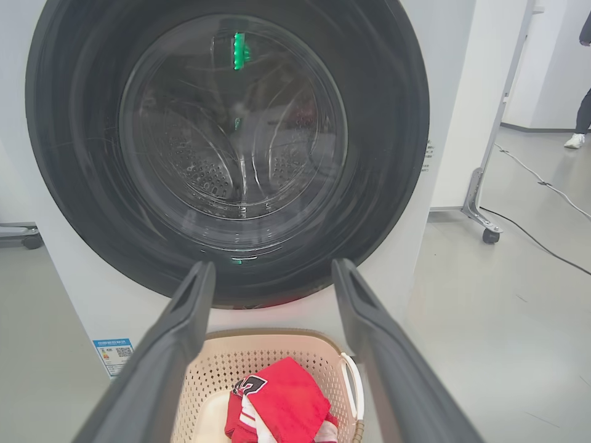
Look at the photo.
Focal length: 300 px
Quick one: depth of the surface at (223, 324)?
Depth: 51.6 cm.

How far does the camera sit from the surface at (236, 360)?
Close to 53.6 cm.

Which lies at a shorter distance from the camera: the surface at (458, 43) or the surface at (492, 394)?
That's the surface at (458, 43).

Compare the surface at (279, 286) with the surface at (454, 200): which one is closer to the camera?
The nearer one is the surface at (279, 286).

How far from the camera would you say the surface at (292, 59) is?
It's 37.9 cm away.

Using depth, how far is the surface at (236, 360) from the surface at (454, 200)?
Looks like 107.6 cm.

